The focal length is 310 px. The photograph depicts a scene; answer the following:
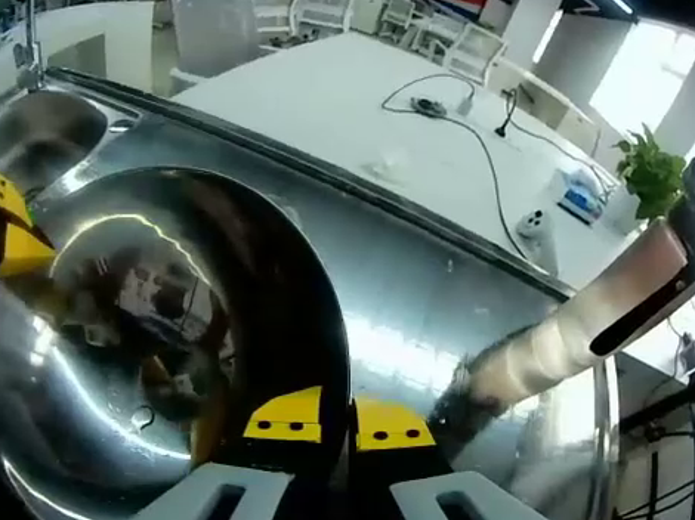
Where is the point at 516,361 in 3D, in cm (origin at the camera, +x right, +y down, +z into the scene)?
(16.5, 10.2, 26.5)

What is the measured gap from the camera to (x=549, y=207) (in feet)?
1.90

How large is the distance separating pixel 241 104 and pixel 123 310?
47.2 cm

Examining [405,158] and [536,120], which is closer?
[405,158]

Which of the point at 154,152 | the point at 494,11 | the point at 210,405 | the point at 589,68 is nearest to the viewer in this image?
the point at 210,405

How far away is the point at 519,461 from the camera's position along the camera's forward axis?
197mm

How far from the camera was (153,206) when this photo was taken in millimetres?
130

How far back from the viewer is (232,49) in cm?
104.6

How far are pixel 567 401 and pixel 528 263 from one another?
172 millimetres

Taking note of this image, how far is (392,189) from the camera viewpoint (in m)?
0.44

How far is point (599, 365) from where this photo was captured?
27.0cm

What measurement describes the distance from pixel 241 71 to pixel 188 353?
667 millimetres

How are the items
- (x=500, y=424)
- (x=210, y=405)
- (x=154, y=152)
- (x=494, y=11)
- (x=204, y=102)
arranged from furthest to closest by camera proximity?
(x=494, y=11)
(x=204, y=102)
(x=154, y=152)
(x=500, y=424)
(x=210, y=405)

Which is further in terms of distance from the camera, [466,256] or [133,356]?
[466,256]

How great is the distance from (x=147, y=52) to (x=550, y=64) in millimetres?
5962

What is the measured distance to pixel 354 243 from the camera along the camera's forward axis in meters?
0.29

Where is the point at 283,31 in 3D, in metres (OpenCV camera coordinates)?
(-0.512, -1.788, 1.947)

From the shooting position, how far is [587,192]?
583 mm

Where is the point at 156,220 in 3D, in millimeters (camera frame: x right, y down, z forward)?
(-94, -18, 132)

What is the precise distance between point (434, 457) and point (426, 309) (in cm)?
20.9

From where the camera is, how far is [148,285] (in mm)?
134

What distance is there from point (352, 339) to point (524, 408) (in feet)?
0.58
